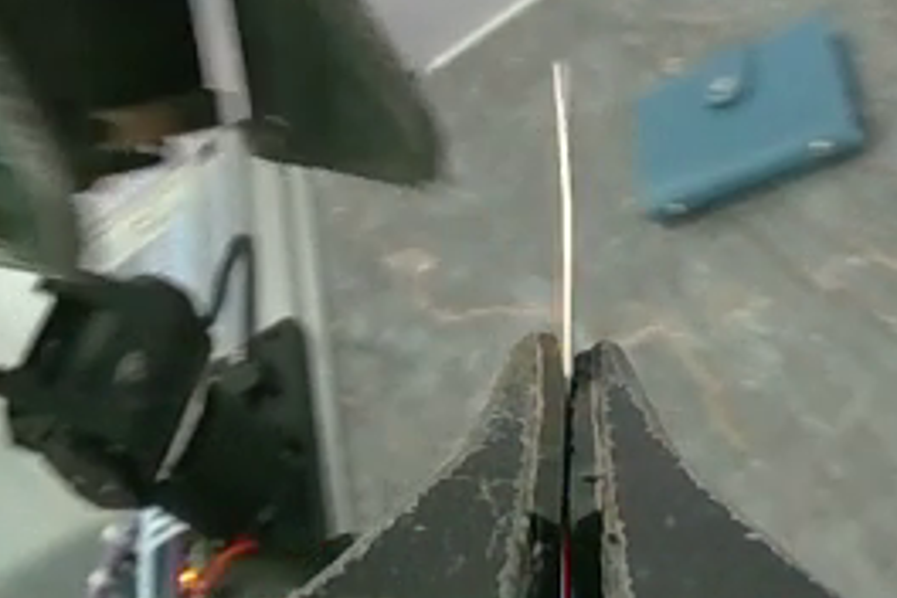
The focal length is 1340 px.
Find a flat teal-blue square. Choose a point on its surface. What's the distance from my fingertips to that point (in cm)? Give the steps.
Where the fingertips would meet: at (566, 369), depth ≈ 14.9 cm
Flat teal-blue square: at (752, 113), depth ≈ 59.9 cm
Forward = object depth - fingertip depth = 59.9 - 14.9 = 45.0 cm
Right of the fingertips ≈ 7.7 cm
Down from the fingertips ≈ -6.2 cm
Straight-line distance = √(forward² + right² + down²) = √(45.0² + 7.7² + (-6.2)²) = 46.1 cm
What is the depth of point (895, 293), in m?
0.52
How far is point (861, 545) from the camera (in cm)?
46.7
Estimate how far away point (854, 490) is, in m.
0.48
